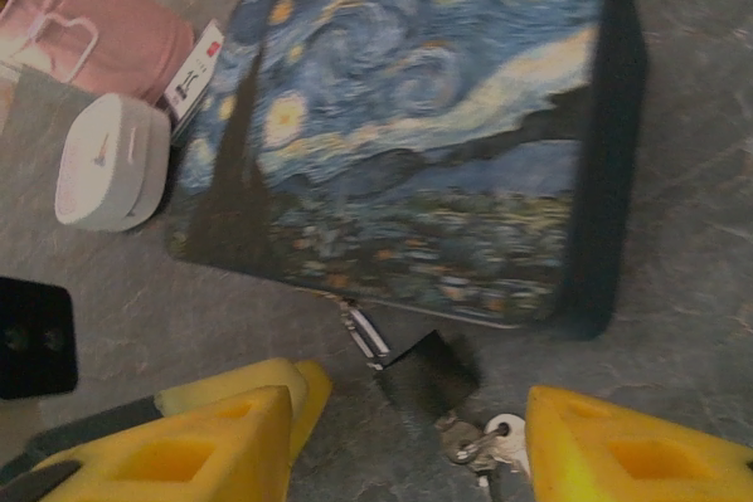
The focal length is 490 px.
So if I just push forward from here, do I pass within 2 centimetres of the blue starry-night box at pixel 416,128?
No
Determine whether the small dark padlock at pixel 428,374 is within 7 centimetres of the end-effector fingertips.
No
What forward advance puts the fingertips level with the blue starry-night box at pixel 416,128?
7.9 centimetres
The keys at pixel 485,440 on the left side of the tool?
No
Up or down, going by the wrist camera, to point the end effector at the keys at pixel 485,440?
Down
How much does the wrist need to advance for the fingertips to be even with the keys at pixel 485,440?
6.3 centimetres
